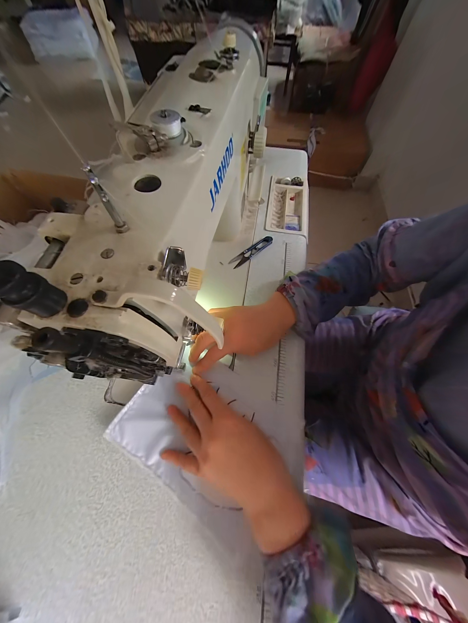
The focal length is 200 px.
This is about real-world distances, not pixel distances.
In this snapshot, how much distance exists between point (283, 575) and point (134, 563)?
0.572ft

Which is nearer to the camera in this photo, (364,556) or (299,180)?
(299,180)

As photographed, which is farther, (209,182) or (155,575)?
(155,575)

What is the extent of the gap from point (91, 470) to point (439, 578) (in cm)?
91.6

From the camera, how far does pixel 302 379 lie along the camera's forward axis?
0.305 m

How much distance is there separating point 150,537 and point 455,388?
1.200ft

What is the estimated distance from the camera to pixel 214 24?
0.935 meters

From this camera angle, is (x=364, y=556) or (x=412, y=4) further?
(x=412, y=4)

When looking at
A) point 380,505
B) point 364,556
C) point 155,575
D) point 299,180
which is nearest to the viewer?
point 155,575

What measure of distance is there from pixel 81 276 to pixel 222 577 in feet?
1.120

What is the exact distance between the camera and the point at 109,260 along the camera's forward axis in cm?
12.4

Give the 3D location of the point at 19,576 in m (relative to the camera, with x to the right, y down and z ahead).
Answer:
(-0.233, 0.288, 0.214)

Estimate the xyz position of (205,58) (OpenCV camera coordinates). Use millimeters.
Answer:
(-37, -330, 257)

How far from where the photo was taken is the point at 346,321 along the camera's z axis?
520 mm

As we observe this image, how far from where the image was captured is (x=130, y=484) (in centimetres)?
25.1

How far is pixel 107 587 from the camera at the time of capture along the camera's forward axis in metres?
0.214

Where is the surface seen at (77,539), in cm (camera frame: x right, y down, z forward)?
(-18.2, 26.5, 22.9)

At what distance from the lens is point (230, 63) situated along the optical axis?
236 mm

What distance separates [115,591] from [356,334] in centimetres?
54.3

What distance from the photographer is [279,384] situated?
0.303 m

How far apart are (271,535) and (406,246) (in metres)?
0.387

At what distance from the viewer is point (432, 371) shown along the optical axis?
0.230 metres

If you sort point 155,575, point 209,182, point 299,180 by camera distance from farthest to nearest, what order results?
point 299,180
point 155,575
point 209,182
